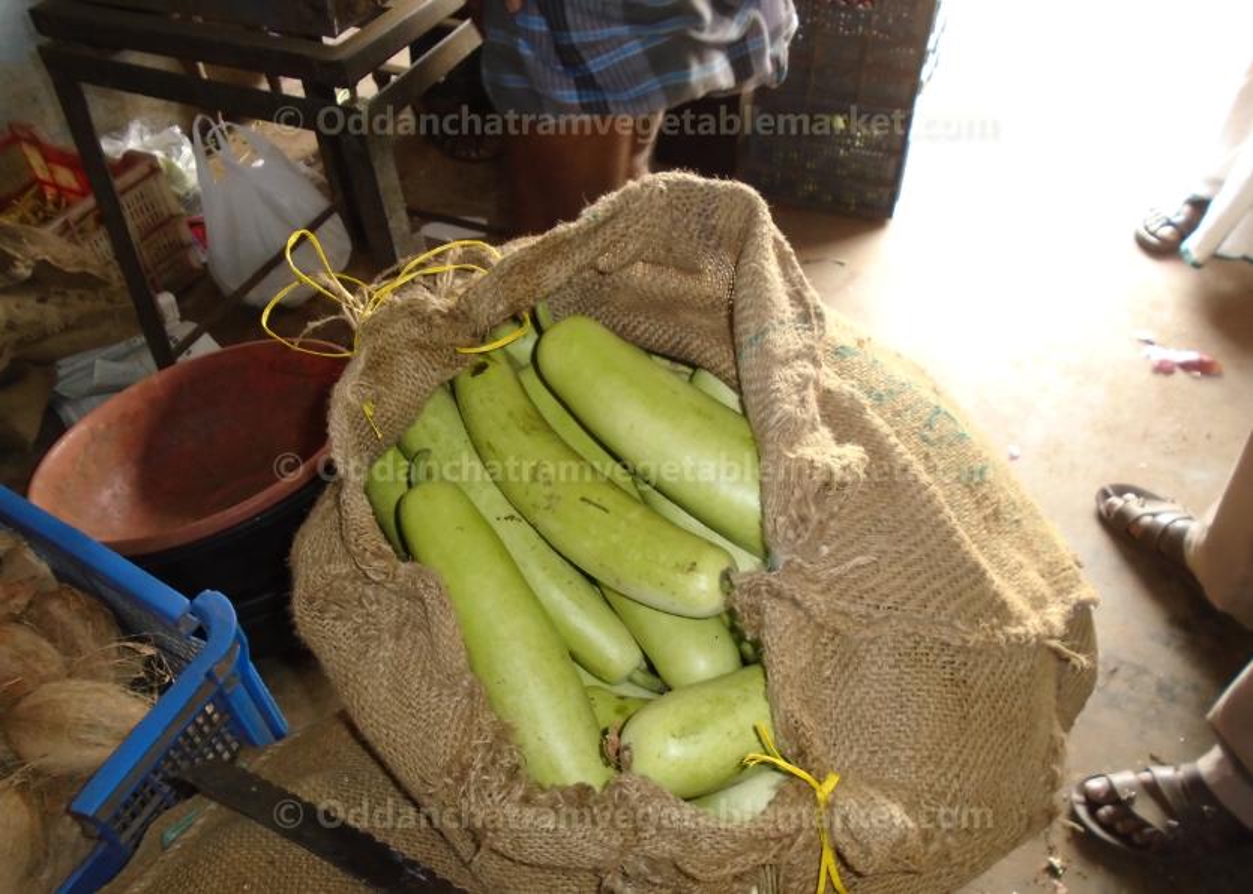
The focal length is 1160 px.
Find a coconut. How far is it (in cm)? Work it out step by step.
Position in the image: (77, 630)
Endpoints: (41, 593), (113, 678)
Span in the image = √((113 - 41)² + (678 - 593)²) = 111 px
Real span ≈ 10.6 cm
Distance from the camera = focal length × real span / span in the image = 1160 × 10.6 / 111 = 110.8 cm
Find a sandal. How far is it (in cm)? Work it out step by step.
Position in the image: (1154, 810)
Endpoints: (1070, 798), (1246, 830)
Span in the image = √((1246 - 1070)² + (830 - 798)²) = 179 px
Real span ≈ 20.1 cm
Distance from the camera = focal length × real span / span in the image = 1160 × 20.1 / 179 = 130.3 cm
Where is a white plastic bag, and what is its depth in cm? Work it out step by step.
Position in the image: (260, 215)
Endpoints: (204, 116), (305, 300)
Span in the image = √((305 - 204)² + (300 - 116)²) = 210 px
Real span ≈ 34.1 cm
Distance from the camera = focal length × real span / span in the image = 1160 × 34.1 / 210 = 188.4 cm
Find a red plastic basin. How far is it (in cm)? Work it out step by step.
Position in the image: (192, 449)
Endpoints: (48, 509), (342, 368)
Span in the image = √((342 - 48)² + (509 - 368)²) = 326 px
Real span ≈ 39.4 cm
Distance from the camera = focal length × real span / span in the image = 1160 × 39.4 / 326 = 140.2 cm
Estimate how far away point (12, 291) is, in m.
1.617
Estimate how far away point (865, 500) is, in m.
0.868
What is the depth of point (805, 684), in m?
0.840
